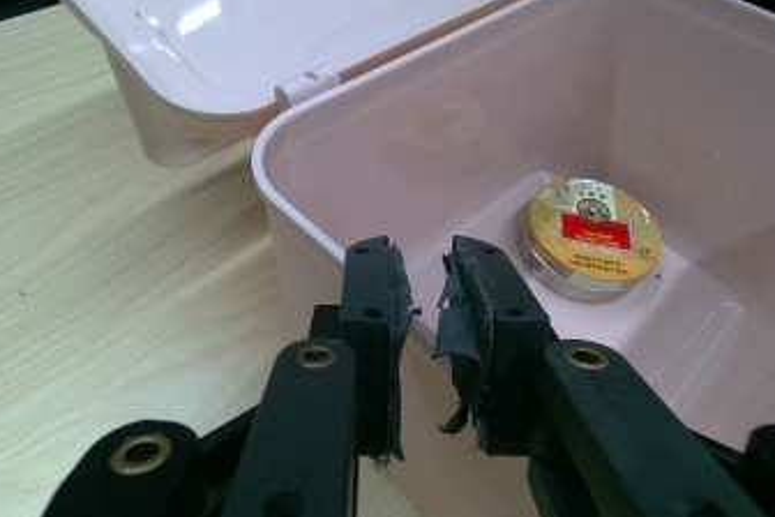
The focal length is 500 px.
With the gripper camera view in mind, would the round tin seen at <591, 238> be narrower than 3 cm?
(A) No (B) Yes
A
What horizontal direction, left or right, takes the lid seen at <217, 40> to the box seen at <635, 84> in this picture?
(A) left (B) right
B
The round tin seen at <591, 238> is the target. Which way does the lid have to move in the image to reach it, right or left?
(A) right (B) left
A
